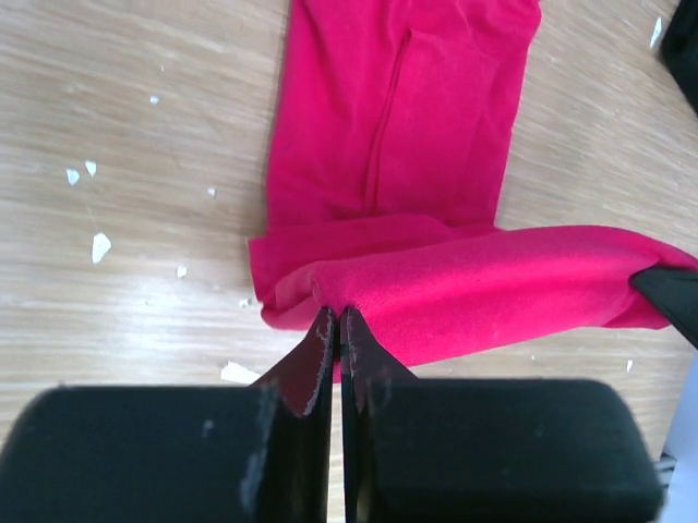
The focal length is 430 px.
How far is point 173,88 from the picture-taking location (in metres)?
0.245

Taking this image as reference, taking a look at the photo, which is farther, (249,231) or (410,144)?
(410,144)

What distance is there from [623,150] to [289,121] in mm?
365

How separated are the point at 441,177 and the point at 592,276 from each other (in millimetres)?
143

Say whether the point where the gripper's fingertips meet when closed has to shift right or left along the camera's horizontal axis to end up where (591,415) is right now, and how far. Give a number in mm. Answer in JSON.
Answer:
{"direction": "right", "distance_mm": 22}

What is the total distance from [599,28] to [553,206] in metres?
0.166

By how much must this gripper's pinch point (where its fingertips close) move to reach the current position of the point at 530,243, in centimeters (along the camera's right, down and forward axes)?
(9.1, -2.8, 5.7)

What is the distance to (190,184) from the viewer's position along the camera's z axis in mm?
260

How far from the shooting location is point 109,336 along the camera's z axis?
0.842 ft

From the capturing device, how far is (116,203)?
24.4 cm

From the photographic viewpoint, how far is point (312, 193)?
28.7 cm

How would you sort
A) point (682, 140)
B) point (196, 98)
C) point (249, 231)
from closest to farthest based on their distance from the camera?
point (196, 98)
point (249, 231)
point (682, 140)

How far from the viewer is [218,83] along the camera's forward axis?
0.255 m

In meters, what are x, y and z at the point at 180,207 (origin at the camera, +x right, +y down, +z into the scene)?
(-0.103, -0.034, 0.260)

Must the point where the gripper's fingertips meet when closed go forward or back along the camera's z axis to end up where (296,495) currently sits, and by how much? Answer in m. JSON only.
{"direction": "back", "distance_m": 0.098}

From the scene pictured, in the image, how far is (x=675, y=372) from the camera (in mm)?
595

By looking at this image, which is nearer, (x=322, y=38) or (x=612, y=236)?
(x=612, y=236)

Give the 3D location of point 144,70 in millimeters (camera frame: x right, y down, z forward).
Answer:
(-115, -108, 236)

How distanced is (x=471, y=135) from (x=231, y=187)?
0.627 feet

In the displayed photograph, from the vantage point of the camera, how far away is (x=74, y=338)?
24.8 cm

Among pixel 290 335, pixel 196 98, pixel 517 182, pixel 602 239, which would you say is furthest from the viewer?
pixel 517 182

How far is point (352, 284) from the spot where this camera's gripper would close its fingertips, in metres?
0.014

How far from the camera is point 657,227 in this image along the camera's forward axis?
499mm

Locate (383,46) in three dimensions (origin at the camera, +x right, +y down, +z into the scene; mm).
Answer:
(23, -148, 289)

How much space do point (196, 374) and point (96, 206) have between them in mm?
123

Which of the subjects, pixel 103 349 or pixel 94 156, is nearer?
pixel 94 156

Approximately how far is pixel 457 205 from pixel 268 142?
15.9 centimetres
